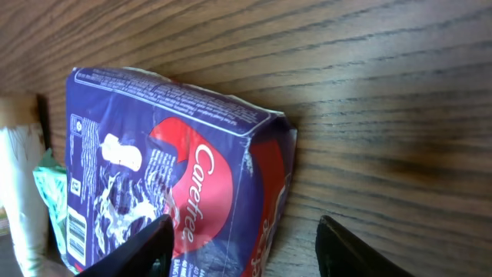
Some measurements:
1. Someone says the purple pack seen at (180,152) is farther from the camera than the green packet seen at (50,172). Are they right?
no
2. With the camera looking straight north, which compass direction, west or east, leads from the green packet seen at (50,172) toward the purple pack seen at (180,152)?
east
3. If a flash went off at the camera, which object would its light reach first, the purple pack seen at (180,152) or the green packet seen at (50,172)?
the purple pack
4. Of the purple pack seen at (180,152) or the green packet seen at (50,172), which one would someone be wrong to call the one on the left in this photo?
the purple pack
